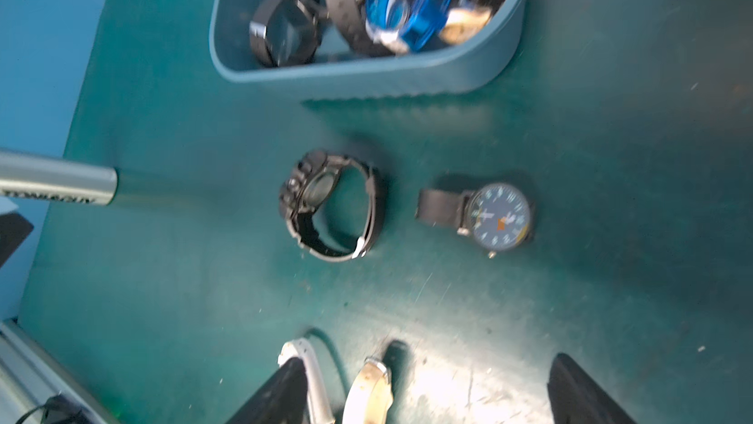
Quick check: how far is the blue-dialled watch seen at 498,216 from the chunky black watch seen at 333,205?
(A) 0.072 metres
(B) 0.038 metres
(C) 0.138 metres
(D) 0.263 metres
C
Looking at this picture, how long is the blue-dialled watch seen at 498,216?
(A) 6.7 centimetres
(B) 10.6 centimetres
A
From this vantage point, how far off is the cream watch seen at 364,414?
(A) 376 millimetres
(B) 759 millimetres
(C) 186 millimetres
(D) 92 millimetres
C
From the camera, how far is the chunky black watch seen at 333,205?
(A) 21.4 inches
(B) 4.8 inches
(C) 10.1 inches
C
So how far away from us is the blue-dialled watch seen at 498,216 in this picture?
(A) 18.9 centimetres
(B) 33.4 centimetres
A
